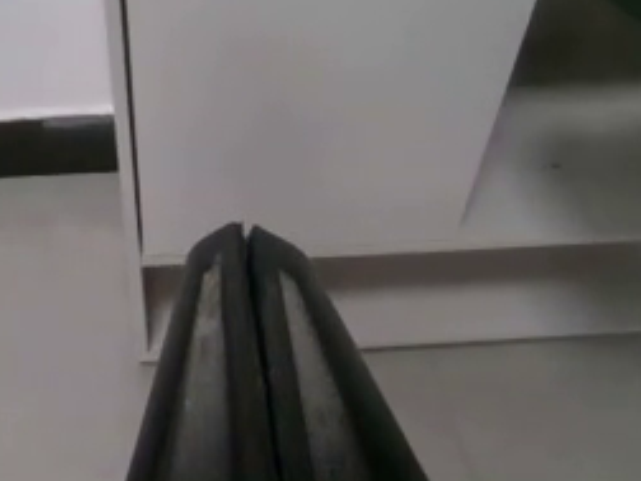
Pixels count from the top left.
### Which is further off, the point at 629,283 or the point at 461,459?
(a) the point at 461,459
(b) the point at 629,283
b

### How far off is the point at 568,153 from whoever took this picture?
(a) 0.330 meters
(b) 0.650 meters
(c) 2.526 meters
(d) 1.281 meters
b

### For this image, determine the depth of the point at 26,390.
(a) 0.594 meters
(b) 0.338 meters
a

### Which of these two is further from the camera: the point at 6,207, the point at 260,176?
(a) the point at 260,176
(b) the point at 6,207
b

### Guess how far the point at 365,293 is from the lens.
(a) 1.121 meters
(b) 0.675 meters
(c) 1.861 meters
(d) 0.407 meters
b

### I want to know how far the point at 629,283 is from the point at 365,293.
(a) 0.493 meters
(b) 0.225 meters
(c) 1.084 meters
b

